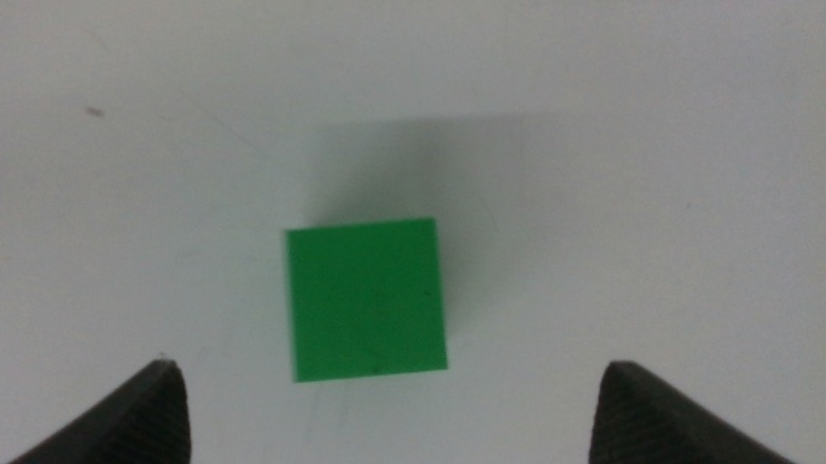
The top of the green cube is five centimetres above the work surface.
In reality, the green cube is five centimetres wide.
